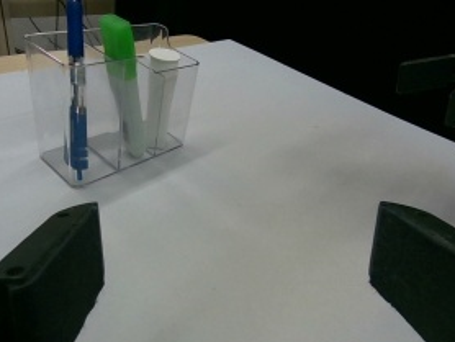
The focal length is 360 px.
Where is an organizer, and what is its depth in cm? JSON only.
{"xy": [138, 90], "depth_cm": 27.1}
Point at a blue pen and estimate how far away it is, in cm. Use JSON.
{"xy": [76, 144], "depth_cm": 26.3}
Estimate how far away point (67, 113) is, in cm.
24.6
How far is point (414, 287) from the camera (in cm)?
8.1
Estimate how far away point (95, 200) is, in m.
0.281
